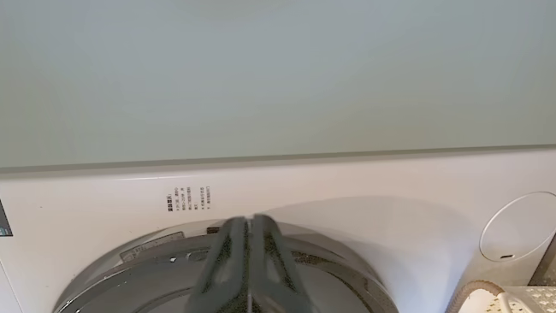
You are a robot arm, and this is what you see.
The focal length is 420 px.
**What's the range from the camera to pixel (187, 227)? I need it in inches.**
16.7 inches

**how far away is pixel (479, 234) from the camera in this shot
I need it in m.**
0.507 meters

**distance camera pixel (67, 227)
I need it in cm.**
39.5 centimeters

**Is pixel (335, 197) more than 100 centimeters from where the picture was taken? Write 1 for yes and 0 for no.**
0

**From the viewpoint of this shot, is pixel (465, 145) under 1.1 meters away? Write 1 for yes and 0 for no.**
1

